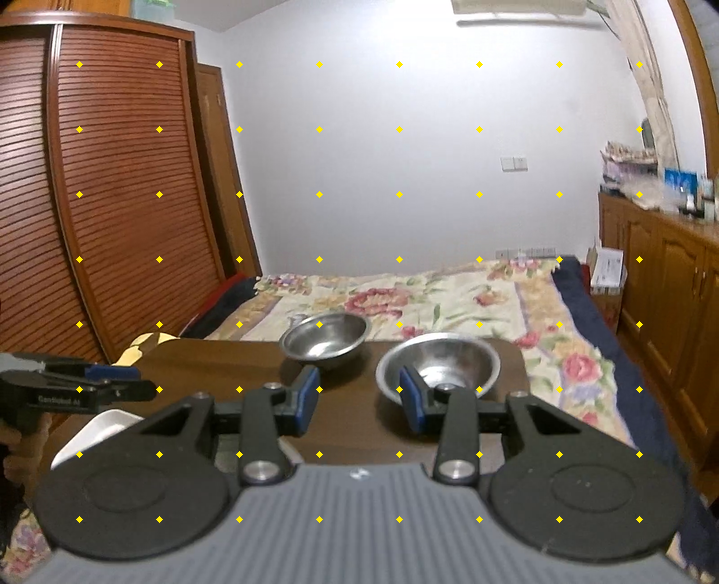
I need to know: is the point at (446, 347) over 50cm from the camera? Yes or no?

No.

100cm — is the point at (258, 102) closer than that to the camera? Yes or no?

No.

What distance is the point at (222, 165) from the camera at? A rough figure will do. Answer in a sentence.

The z-distance from the camera to the point at (222, 165) is 213cm.

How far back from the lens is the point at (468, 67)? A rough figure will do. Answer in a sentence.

The estimated depth of the point at (468, 67) from the camera is 163cm.

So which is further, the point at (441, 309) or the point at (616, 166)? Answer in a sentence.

From the camera's viewpoint, the farther of the point at (441, 309) and the point at (616, 166) is the point at (616, 166).

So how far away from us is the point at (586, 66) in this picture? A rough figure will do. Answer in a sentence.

In camera coordinates, the point at (586, 66) has a depth of 135cm.

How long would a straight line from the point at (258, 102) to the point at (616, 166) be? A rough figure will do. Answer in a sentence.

The Euclidean distance from the point at (258, 102) to the point at (616, 166) measures 245cm.

